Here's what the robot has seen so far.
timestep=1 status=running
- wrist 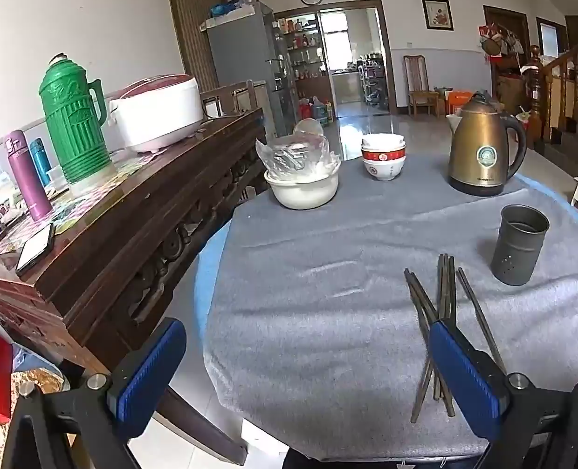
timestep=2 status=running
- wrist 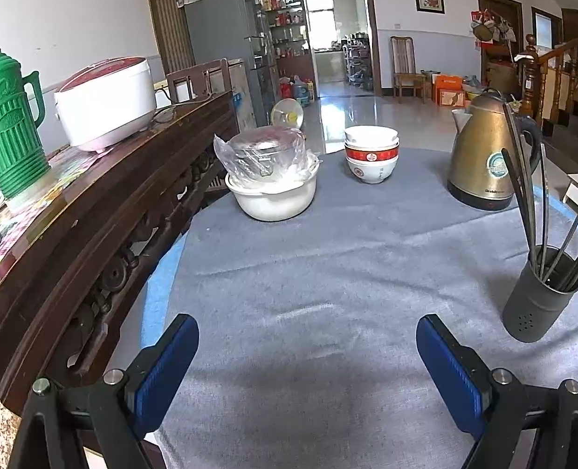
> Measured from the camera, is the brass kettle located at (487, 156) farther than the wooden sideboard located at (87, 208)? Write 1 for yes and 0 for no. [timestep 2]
1
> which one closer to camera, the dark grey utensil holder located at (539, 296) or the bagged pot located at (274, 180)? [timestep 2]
The dark grey utensil holder
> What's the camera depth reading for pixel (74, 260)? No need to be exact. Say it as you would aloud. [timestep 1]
Thirty centimetres
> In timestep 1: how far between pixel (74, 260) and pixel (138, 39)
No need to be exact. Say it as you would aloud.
Two hundred eleven centimetres
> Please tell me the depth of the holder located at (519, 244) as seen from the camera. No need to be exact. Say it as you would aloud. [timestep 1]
Thirty centimetres
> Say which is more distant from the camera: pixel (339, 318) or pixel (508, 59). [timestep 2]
Pixel (508, 59)
